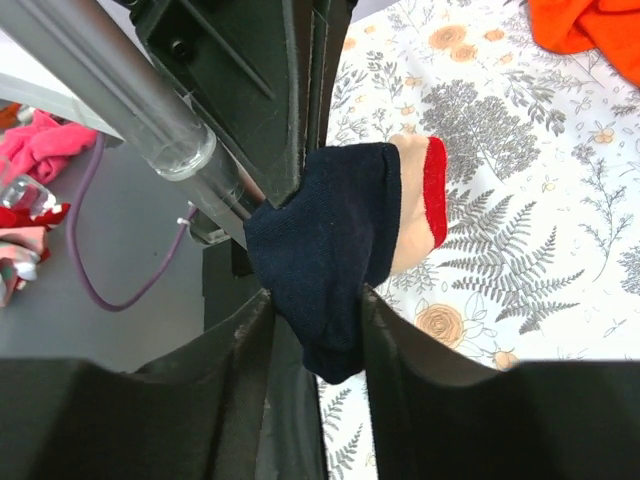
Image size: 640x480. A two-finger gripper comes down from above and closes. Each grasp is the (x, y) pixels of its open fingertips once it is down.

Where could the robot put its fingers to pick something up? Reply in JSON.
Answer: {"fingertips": [[69, 257], [106, 286]]}

